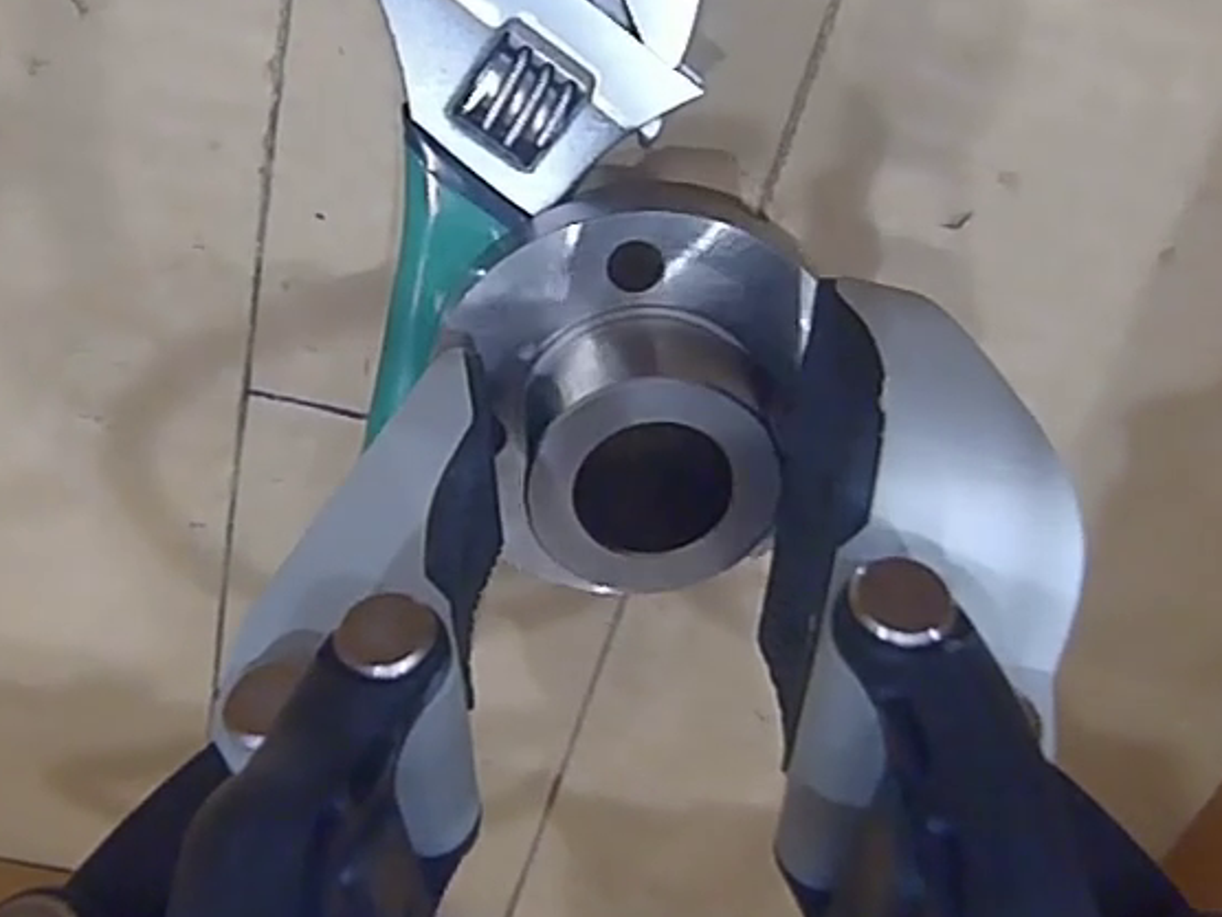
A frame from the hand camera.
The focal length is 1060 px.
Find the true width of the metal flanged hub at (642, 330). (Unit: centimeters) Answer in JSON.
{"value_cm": 3.4}
